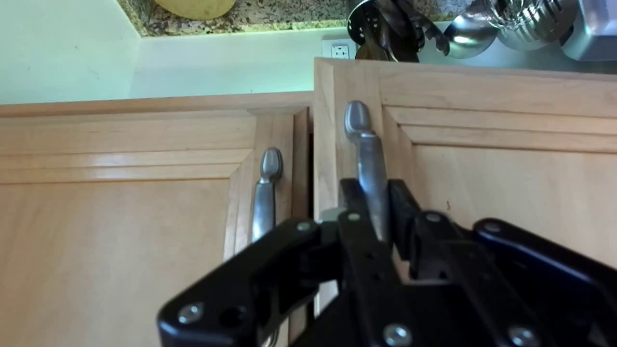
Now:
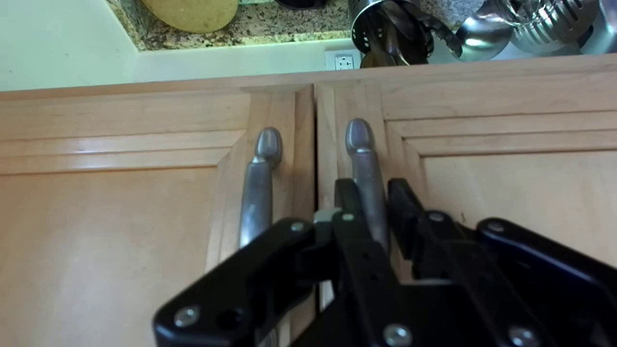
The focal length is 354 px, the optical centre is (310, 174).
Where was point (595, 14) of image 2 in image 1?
[575, 15]
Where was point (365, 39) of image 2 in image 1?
[360, 30]
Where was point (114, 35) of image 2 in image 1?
[118, 24]
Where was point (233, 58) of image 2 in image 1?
[233, 46]
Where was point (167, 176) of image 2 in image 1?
[188, 186]
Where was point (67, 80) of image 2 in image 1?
[77, 72]
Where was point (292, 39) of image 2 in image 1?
[290, 27]
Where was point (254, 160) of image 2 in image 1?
[261, 180]
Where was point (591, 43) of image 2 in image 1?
[571, 43]
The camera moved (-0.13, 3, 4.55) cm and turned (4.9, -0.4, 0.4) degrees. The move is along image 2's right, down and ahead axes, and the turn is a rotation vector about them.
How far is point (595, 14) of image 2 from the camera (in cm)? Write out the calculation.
Same point in image 1: (575, 15)
Lens distortion: small
With the camera's turn undone = (575, 15) rotated by (-4.9, 0.4, -0.4) degrees = (569, 48)
Shift in y = 48 − 14 = 34 px
Pixels from centre = 48 − 174 = -126 px
Depth = (focal length × move down − pixels from centre × move ahead) ÷ shift = (354 × 3 − (-126) × 4.55) ÷ 34 = (1062 − (-573.3)) ÷ 34 = 1635.3 ÷ 34 = 48.1 cm
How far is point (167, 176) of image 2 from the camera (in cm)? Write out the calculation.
Same point in image 1: (188, 186)
Lens distortion: small
With the camera's turn undone = (188, 186) rotated by (-4.9, 0.4, -0.4) degrees = (190, 217)
Shift in y = 217 − 176 = 41 px
Pixels from centre = 217 − 174 = 43 px
Depth = (focal length × move down − pixels from centre × move ahead) ÷ shift = (354 × 3 − 43 × 4.55) ÷ 41 = (1062 − 195.65) ÷ 41 = 866.35 ÷ 41 = 21.1 cm
